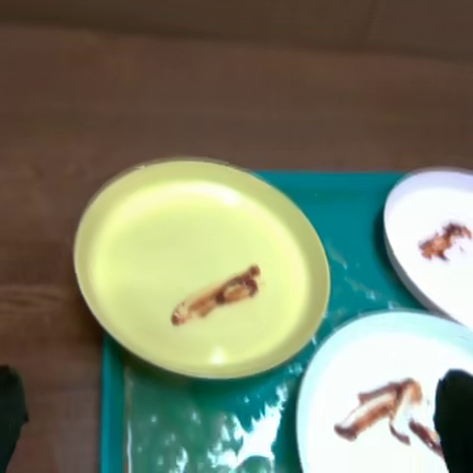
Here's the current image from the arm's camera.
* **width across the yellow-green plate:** 7 in
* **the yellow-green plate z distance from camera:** 14 in
